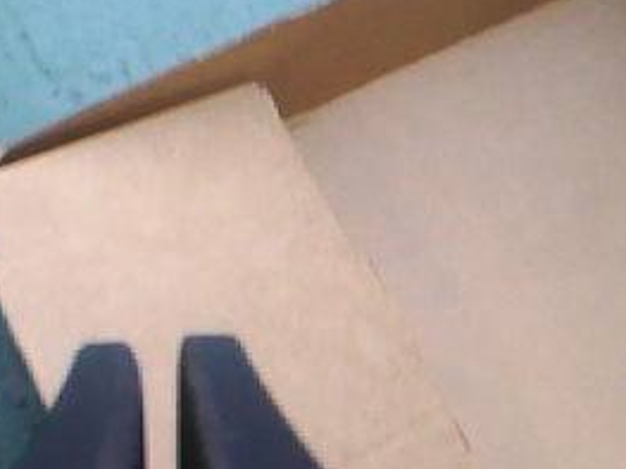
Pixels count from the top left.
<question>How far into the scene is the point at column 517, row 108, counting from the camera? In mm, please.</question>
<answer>Somewhere near 410 millimeters.</answer>
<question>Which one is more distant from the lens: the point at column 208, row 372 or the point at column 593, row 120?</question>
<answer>The point at column 593, row 120 lies farther out.</answer>
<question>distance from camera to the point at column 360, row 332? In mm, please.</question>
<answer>279 millimeters from the camera.</answer>
